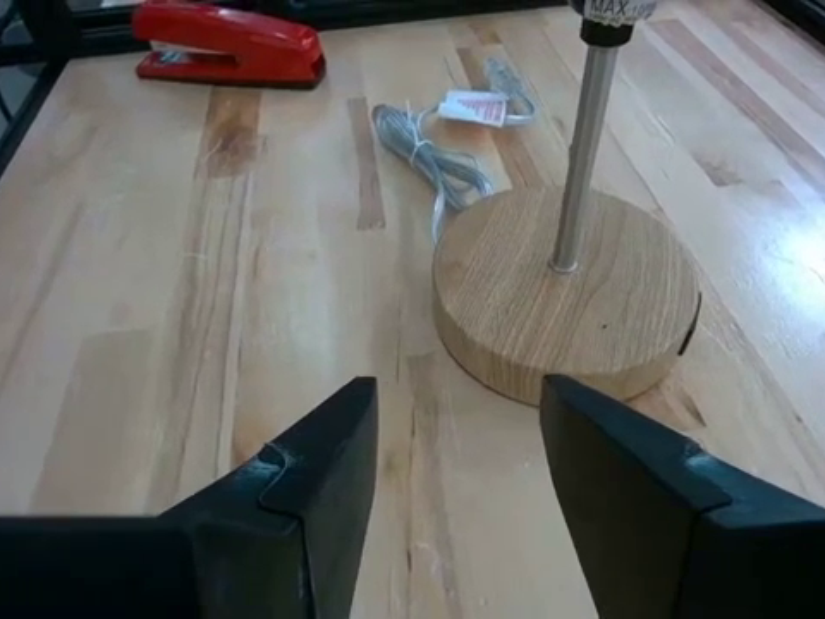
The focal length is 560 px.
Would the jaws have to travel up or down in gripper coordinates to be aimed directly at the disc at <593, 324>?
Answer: Down.
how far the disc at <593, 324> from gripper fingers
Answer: 18.0 centimeters.
